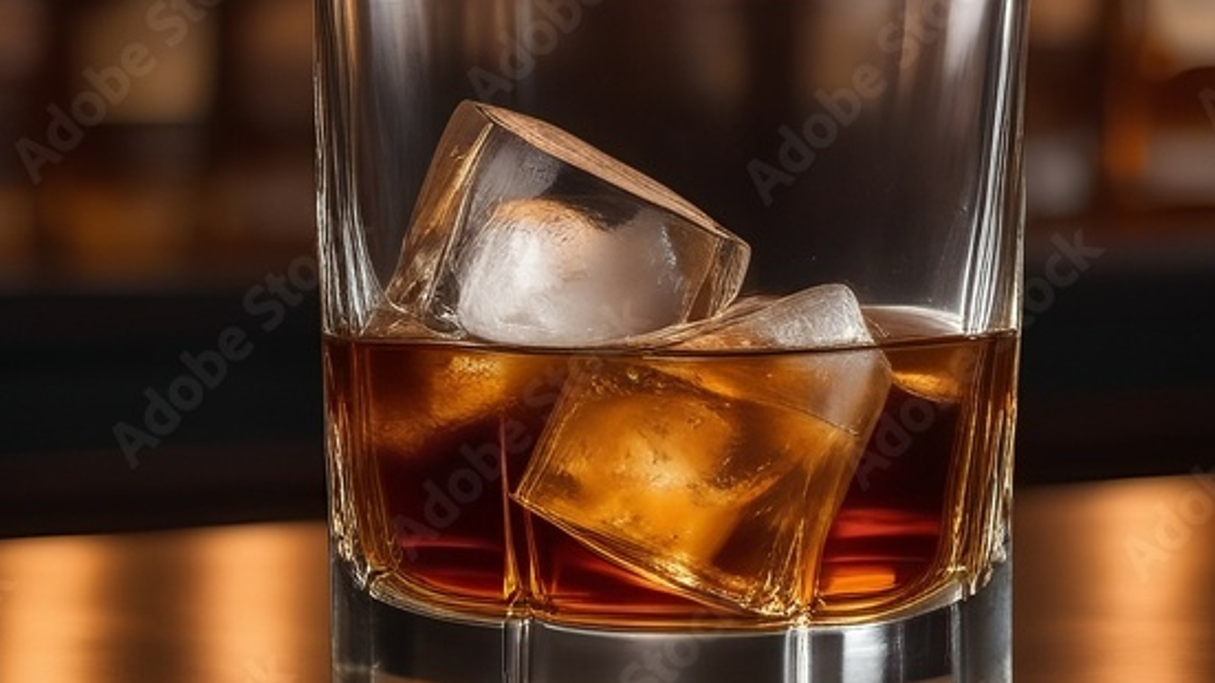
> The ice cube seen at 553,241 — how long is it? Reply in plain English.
Roughly 0.038 m at its longest.
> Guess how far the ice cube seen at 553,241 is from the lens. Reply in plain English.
I'd say 0.502 m.
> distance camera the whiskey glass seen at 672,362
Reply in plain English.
Close to 0.501 m.
